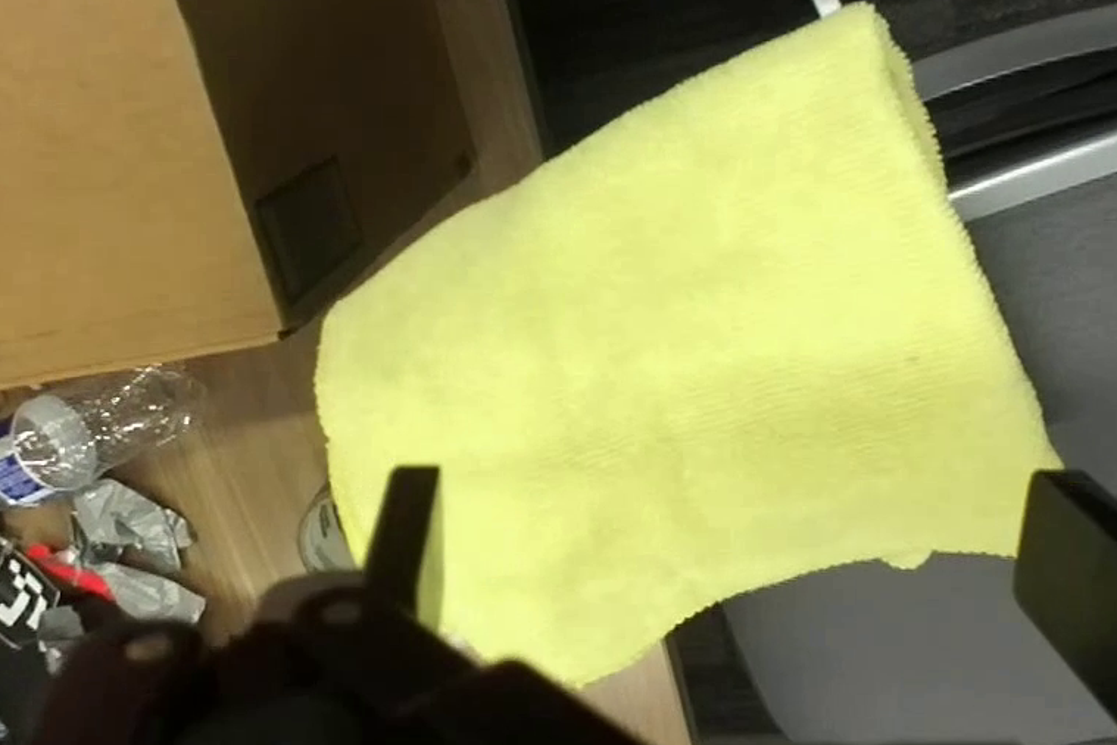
| width of the plain lime-green cloth towel in scene | 16 centimeters |
| the plain lime-green cloth towel camera range | 24 centimeters |
